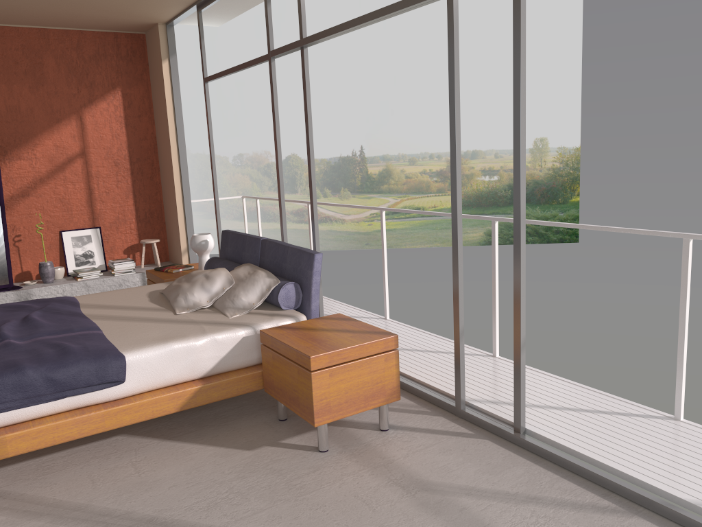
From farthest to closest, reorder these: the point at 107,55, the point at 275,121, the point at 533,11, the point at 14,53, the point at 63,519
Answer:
the point at 533,11 → the point at 107,55 → the point at 14,53 → the point at 275,121 → the point at 63,519

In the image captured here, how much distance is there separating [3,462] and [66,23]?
534cm

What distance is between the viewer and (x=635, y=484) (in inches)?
108

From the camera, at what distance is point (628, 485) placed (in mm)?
2708

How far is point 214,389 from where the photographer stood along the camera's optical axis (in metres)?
3.55

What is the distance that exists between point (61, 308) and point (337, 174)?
20202mm

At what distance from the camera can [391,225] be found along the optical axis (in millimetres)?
24195

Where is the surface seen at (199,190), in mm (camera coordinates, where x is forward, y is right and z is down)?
(24881, -6186, -2988)

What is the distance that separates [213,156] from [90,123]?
6.20 feet

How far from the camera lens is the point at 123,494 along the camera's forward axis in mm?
2958

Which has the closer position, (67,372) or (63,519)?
(63,519)

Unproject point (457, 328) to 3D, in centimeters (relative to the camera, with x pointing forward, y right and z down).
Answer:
(350, 61, 37)

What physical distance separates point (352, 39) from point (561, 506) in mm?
22536

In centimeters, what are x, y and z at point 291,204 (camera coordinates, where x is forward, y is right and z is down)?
(2453, -242, -239)

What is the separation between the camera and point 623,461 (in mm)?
2877

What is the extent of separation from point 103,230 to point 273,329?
4818 millimetres

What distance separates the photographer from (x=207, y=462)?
127 inches

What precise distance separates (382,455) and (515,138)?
69.4 inches

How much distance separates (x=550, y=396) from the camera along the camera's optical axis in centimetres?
365

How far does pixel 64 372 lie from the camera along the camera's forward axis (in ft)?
10.2

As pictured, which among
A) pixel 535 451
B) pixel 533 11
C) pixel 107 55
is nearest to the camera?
pixel 535 451

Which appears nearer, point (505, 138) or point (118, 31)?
point (118, 31)

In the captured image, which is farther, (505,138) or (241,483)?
(505,138)
